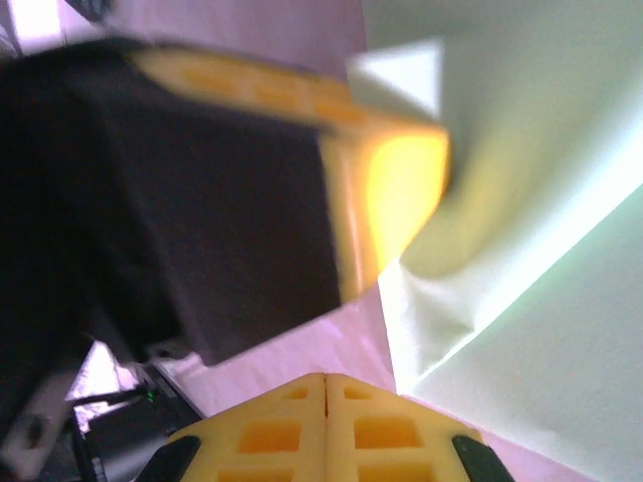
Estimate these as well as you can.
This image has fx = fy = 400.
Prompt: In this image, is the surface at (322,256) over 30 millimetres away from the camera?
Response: Yep

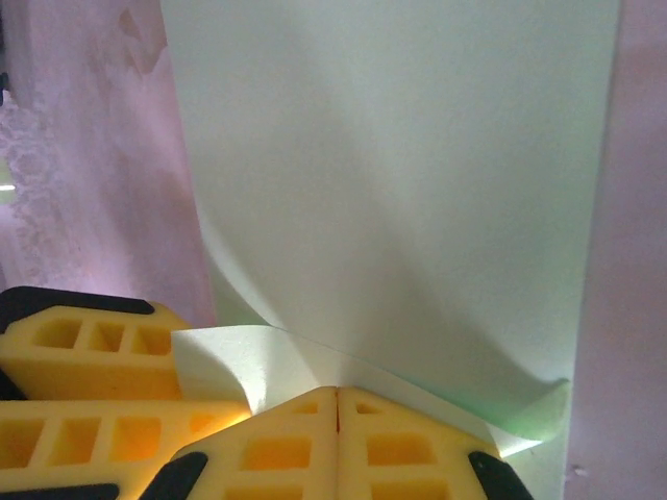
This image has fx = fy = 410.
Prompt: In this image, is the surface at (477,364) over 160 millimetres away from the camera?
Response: Nope

